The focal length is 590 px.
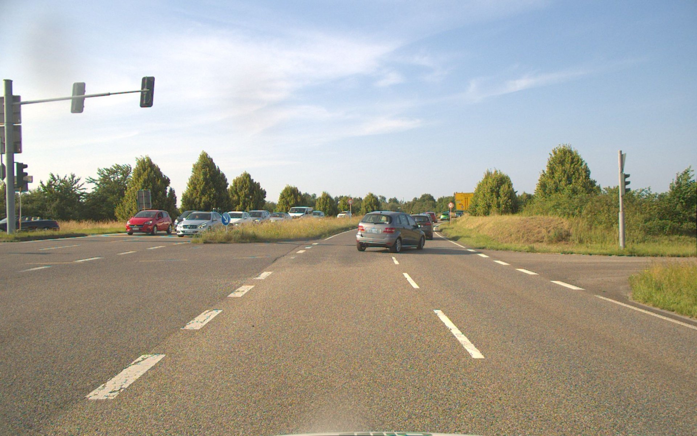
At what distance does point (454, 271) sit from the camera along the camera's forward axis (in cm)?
1589

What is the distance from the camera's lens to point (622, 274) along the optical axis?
613 inches

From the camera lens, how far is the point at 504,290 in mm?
12046

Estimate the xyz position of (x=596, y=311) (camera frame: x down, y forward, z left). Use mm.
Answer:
(1526, 9703, -4008)

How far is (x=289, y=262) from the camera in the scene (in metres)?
18.0

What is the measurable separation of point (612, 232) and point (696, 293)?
741 inches

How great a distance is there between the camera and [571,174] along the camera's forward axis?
147 ft

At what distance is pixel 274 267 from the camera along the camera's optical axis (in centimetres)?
1616

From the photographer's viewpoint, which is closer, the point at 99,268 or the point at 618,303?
the point at 618,303

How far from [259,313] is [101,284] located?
4.94 meters

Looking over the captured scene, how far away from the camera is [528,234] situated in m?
31.4

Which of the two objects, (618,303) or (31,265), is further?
(31,265)

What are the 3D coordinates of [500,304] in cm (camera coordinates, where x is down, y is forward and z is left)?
(149, 1017, -254)

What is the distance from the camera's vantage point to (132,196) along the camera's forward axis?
214 ft

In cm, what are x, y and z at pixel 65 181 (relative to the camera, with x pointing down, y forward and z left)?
(-418, 7687, 3785)

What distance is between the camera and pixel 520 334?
767 cm

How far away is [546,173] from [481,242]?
20856 mm

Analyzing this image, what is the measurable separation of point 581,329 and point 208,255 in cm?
1482

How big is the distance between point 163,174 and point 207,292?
6053 cm

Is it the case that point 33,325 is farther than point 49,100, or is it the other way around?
point 49,100

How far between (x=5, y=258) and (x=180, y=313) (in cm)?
1271

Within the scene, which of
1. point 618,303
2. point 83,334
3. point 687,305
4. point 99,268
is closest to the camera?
point 83,334

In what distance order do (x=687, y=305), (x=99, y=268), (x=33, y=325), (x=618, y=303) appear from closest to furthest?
1. (x=33, y=325)
2. (x=687, y=305)
3. (x=618, y=303)
4. (x=99, y=268)
